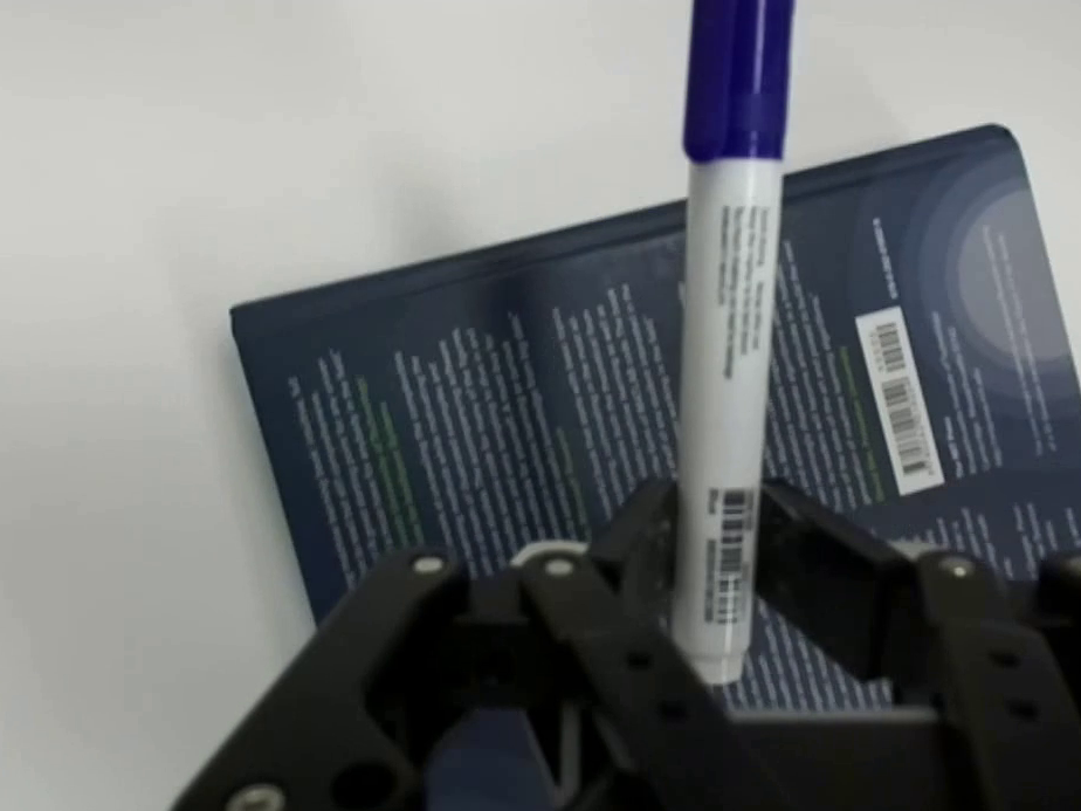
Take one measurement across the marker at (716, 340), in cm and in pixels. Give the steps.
True size ≈ 1.5 cm
Opposite edges: (682, 339), (771, 344)
Size in the image = √((771 - 682)² + (344 - 339)²) = 89 px
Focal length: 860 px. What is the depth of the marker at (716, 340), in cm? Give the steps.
Distance = focal length · true size / size in the image = 860 · 1.5 / 89 = 14.5 cm
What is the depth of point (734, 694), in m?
0.091
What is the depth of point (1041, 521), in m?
0.258
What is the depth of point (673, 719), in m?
0.087
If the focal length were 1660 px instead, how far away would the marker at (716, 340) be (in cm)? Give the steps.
Distance = focal length · true size / size in the image = 1660 · 1.5 / 89 = 28.0 cm
